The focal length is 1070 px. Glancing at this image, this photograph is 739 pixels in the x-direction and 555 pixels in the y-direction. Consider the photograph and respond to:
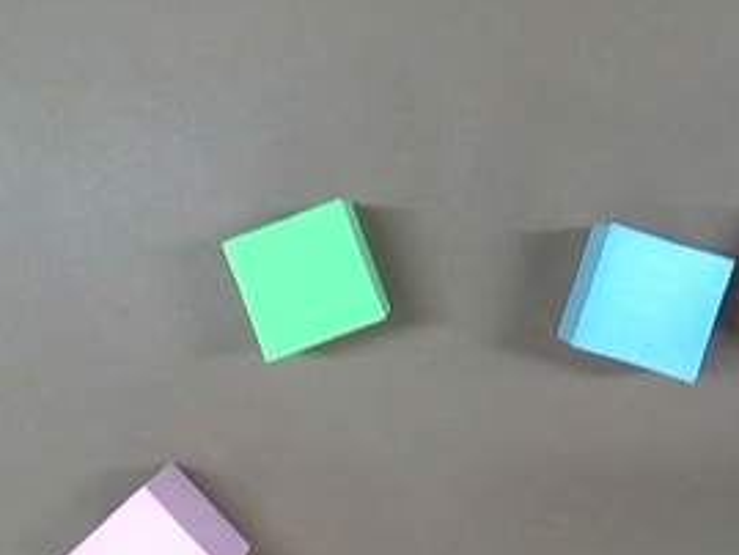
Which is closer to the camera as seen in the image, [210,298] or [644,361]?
[644,361]

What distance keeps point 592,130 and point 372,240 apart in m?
0.126

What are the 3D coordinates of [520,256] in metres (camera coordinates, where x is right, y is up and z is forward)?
(0.079, 0.010, 0.554)

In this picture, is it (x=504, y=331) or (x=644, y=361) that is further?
(x=504, y=331)

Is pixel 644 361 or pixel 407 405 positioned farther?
pixel 407 405

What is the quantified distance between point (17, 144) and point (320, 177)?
0.159 metres

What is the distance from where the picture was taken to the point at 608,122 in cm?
54.9

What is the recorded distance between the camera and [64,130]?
1.855ft

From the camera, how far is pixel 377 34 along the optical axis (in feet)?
1.821

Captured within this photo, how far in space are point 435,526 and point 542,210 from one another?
0.176 metres

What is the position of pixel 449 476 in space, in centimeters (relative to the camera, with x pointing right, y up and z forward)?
(4.2, -10.6, 55.8)

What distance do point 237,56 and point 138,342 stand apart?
0.157 meters

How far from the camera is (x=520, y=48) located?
55.1 centimetres

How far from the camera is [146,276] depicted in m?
0.565

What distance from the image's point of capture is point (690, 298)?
0.491 metres

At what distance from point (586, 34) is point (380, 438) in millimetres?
234

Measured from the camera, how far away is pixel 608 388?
1.812 ft

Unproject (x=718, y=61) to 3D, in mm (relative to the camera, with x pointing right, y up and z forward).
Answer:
(178, 109, 545)

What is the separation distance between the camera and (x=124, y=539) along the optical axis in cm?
51.0

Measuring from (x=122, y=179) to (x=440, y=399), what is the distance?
202mm

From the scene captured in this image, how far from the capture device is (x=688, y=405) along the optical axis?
550 millimetres
